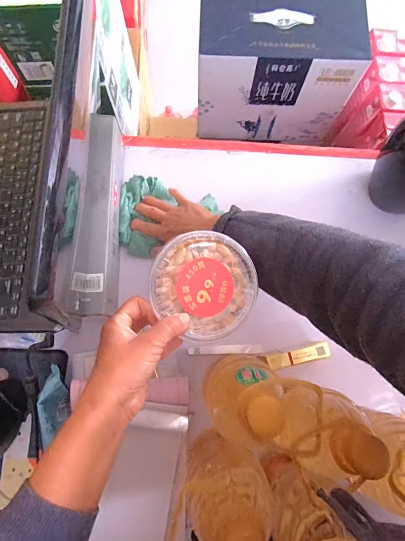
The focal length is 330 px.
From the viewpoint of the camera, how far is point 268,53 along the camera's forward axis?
50.0cm

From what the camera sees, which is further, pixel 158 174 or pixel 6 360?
pixel 158 174

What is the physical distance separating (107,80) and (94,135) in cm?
24.7

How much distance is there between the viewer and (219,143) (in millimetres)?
580

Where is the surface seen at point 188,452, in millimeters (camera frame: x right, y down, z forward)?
(-19, 242, 440)

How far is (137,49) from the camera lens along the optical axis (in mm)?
961

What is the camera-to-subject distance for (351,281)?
0.275 meters

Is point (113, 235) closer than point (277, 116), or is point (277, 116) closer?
point (113, 235)

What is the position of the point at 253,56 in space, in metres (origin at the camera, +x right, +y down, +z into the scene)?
(0.080, -0.335, 0.502)

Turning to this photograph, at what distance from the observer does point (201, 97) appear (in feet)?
1.948

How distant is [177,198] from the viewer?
1.673 feet

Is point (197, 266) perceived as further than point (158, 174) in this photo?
No

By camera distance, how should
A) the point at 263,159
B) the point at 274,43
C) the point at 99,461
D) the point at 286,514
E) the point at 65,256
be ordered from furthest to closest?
the point at 263,159
the point at 274,43
the point at 65,256
the point at 286,514
the point at 99,461

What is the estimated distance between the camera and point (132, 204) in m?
0.521

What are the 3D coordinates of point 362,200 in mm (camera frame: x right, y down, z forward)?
(277, -122, 566)

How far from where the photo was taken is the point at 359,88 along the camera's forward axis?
68.8cm

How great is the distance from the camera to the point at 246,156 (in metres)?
0.586

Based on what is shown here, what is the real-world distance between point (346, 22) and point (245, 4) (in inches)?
6.51

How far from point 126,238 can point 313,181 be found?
13.66 inches

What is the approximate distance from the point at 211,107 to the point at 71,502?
619 mm

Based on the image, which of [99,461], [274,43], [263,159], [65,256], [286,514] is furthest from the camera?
[263,159]

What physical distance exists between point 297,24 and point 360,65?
121 millimetres
